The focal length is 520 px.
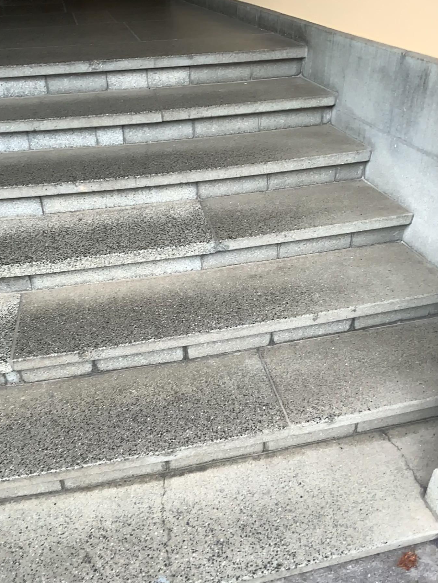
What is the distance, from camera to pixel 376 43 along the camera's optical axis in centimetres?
199

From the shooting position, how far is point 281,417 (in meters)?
1.55

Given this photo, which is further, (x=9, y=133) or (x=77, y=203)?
(x=9, y=133)

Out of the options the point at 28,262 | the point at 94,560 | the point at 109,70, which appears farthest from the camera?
the point at 109,70

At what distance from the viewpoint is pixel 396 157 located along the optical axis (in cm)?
199

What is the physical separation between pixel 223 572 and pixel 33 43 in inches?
103

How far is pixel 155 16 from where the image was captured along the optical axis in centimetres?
327

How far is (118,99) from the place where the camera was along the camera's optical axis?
2.31 metres

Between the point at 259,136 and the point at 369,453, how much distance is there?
142 centimetres

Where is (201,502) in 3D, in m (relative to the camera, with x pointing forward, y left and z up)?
(1.47, 0.05, -0.60)

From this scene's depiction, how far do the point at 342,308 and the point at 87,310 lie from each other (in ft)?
2.87

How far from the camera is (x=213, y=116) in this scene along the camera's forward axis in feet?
7.44

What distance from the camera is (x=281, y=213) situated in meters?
2.04

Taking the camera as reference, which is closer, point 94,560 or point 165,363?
point 94,560

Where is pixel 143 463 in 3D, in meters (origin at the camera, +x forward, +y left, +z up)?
(1.48, 0.22, -0.49)

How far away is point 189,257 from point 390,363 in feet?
2.62

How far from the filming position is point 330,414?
1566 millimetres

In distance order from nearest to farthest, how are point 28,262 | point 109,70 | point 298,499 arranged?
1. point 298,499
2. point 28,262
3. point 109,70

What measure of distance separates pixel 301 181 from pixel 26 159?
1143 mm

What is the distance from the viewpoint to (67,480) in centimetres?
147

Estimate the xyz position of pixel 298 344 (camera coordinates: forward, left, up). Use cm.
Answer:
(182, -28, -19)

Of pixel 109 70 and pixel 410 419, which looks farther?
pixel 109 70

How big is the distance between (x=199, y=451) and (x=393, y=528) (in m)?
0.57
